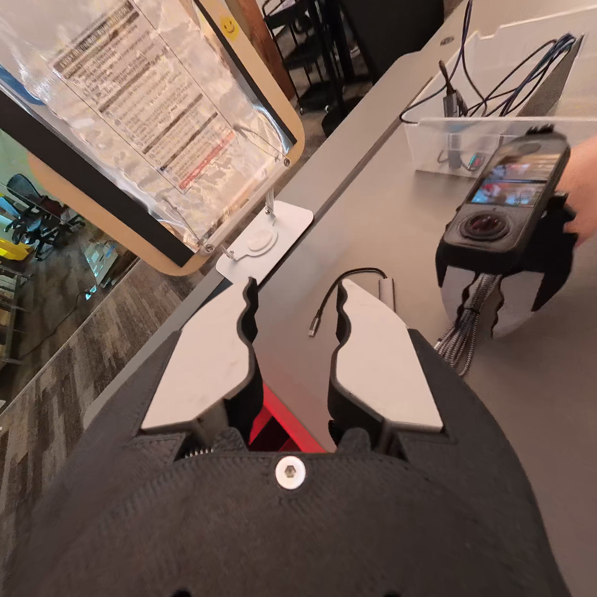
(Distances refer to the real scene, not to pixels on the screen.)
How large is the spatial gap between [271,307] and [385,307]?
0.371 meters

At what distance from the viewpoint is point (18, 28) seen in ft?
0.860

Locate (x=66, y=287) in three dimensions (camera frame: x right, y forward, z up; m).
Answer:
(-2.949, 3.178, 0.144)

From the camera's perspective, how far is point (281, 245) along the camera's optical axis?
0.531 metres

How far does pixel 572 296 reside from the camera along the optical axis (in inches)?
10.92

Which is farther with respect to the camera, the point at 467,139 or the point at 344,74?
the point at 344,74

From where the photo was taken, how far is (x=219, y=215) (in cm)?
39.8

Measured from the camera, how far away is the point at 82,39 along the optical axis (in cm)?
28.5

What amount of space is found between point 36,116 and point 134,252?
172 millimetres

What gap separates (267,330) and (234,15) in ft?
10.285

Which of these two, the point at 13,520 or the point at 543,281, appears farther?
the point at 13,520

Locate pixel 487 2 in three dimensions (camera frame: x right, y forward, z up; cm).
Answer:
(51.3, 67.8, 80.2)

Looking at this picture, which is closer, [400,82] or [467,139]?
[467,139]

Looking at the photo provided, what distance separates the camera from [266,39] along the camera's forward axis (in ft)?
7.617

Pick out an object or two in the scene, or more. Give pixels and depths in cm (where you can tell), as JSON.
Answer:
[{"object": "smooth pale grey counter", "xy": [355, 200], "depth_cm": 50.3}, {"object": "small metal plug", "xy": [315, 326], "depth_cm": 39.8}, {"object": "clear plastic box", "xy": [452, 145]}]

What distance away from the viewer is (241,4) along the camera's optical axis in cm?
209.1

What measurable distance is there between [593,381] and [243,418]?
34.4 centimetres

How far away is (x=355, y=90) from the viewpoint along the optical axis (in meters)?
2.175
